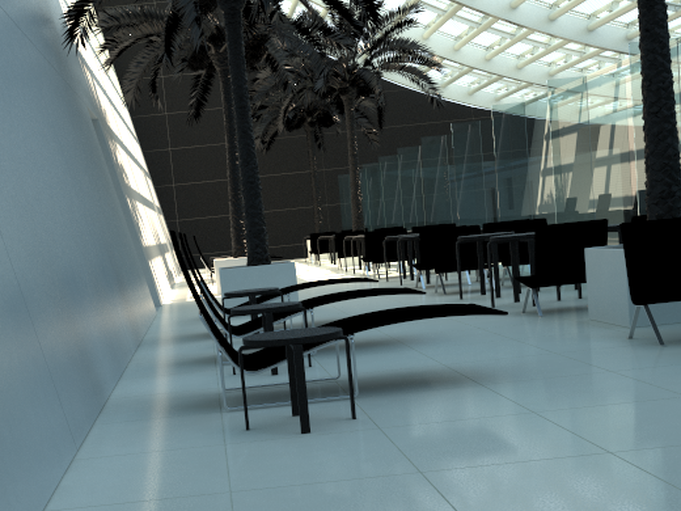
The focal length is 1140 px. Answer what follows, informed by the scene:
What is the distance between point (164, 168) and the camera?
3970cm

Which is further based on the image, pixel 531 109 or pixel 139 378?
pixel 531 109

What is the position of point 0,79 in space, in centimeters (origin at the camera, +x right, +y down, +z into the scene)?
(-243, -126, 814)

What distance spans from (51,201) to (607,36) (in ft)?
71.9

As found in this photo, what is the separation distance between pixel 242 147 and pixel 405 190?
11.5 m

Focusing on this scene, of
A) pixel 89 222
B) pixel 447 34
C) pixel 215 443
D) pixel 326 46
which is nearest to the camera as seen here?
pixel 215 443

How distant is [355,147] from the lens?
94.9ft

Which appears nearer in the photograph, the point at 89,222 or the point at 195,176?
the point at 89,222

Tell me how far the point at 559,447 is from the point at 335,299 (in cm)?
481

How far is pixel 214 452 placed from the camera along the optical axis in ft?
18.7

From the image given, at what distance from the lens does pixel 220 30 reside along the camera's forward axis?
20929 millimetres

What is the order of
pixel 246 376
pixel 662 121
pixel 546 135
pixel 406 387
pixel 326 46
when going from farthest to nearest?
1. pixel 326 46
2. pixel 546 135
3. pixel 662 121
4. pixel 246 376
5. pixel 406 387

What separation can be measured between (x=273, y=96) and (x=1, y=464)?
24.2 m

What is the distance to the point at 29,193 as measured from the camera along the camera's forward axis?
7619 millimetres

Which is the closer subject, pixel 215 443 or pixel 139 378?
pixel 215 443

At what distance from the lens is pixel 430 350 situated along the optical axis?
367 inches

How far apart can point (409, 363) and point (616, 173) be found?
6.86 m

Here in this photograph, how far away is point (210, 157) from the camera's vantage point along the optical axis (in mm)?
39883

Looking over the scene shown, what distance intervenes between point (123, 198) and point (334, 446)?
14.0 meters

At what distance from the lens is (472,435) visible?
561cm

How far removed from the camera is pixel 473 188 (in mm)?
21055

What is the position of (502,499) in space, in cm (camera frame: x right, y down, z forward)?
(61, 92, 431)

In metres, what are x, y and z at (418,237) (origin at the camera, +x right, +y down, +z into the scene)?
(1.21, -0.26, 18.33)
